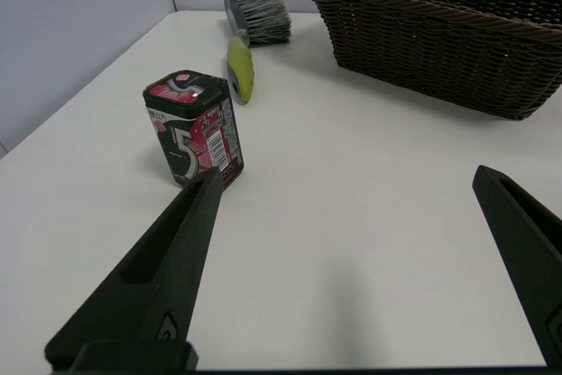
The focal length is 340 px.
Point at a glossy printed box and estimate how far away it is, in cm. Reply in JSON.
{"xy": [195, 128], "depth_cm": 20.7}
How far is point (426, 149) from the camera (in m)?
0.304
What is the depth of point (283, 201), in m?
0.253
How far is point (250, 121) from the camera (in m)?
0.336
